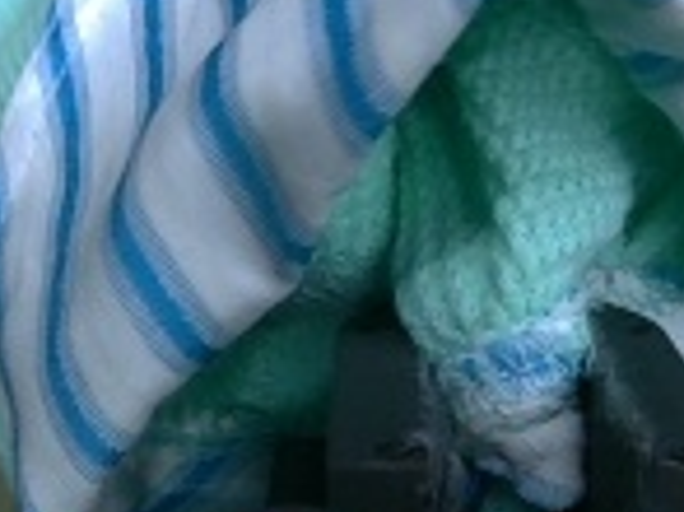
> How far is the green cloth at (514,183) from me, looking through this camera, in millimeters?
Around 92 millimeters
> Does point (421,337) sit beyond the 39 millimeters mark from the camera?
Yes
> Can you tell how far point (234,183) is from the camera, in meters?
Around 0.080 meters
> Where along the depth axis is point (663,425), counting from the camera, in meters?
Around 0.078 meters
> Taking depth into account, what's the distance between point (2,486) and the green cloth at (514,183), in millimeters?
Around 187 millimeters
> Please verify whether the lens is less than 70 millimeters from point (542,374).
No
